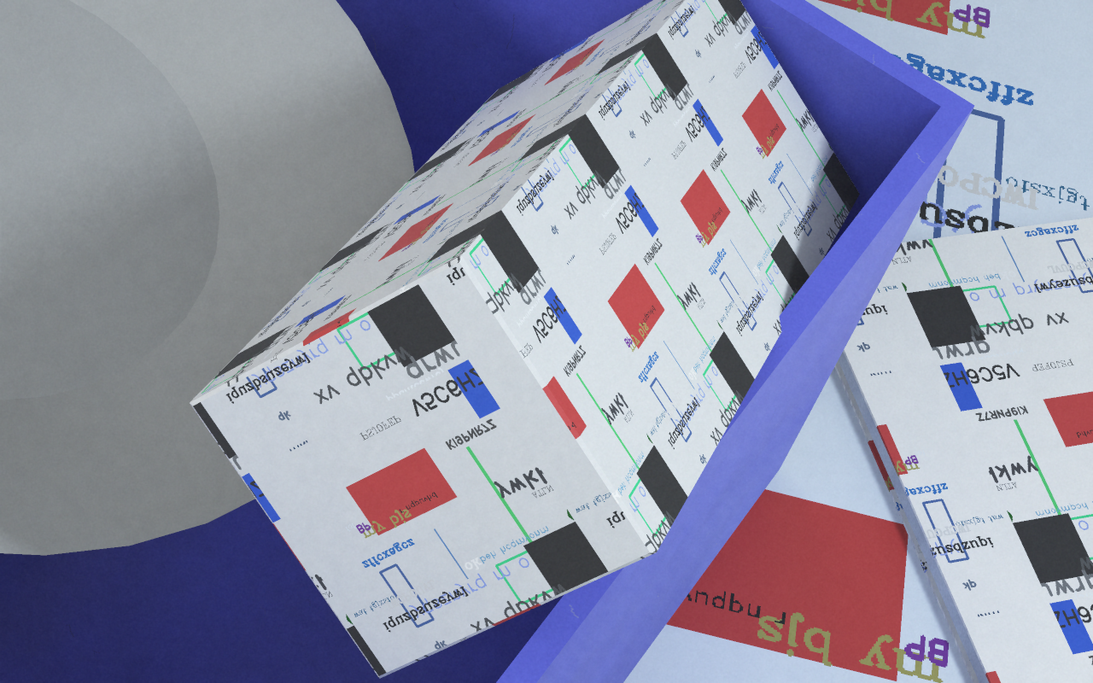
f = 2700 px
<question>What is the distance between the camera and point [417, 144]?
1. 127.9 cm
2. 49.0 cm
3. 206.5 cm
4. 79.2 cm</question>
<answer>4.</answer>
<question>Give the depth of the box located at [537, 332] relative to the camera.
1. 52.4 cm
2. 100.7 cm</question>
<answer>1.</answer>
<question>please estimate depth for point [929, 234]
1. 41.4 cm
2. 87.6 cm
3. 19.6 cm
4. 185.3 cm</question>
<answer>2.</answer>
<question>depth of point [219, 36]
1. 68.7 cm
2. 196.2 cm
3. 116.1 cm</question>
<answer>1.</answer>
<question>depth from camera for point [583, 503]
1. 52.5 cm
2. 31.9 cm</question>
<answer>1.</answer>
